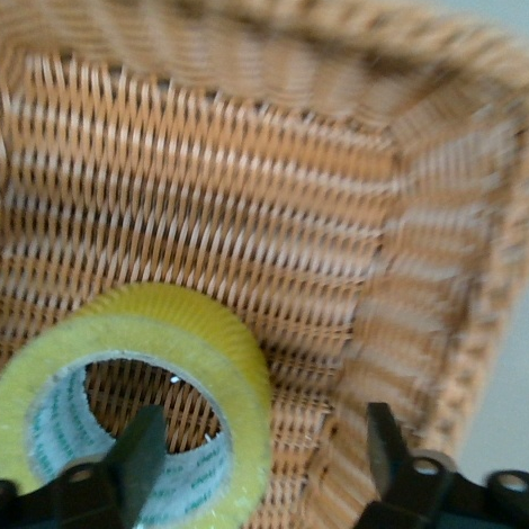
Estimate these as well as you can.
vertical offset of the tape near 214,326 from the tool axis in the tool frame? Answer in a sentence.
In the end effector's frame, the vertical correction needed to align with the tape near 214,326 is 3.0 centimeters up.

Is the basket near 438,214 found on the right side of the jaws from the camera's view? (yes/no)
yes

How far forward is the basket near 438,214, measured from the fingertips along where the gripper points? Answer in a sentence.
The forward distance from the fingertips along the tool axis to the basket near 438,214 is 1.9 centimeters.

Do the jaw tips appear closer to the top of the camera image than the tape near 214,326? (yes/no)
No.

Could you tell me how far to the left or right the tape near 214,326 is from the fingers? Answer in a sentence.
Taken left-right from the claw, the tape near 214,326 is located 2.2 centimeters to the left.

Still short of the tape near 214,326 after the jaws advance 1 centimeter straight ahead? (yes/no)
yes

